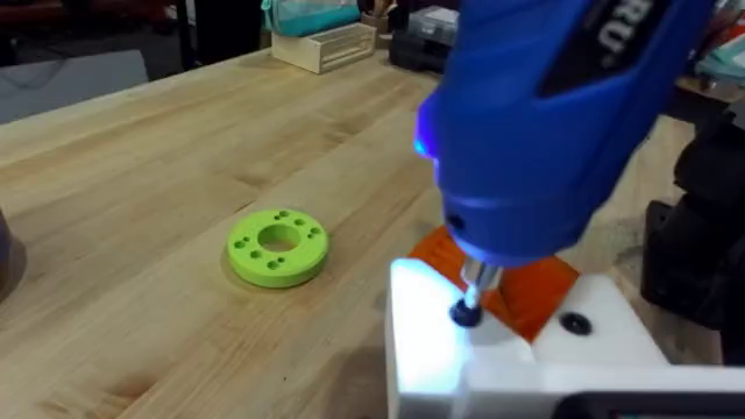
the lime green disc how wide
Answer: 8.6 cm
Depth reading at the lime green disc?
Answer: 39.8 cm
